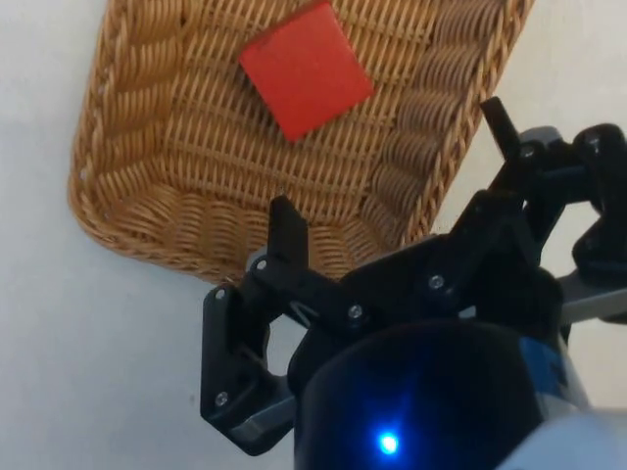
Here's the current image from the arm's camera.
Tell me the distance between the surface at (127,138) and the surface at (150,19). In cm, please. Tell me briefly.
Answer: Measured point to point, the surface at (127,138) and the surface at (150,19) are 6.5 centimeters apart.
How far off is the surface at (31,166) from the surface at (53,403) in cm? Tell me briefly.
Answer: The straight-line distance between the surface at (53,403) and the surface at (31,166) is 19.0 centimeters.
Need depth of the surface at (3,276) from the camera. In cm, please. Tell me briefly.
Answer: The distance from the camera to the surface at (3,276) is 40.9 centimeters.
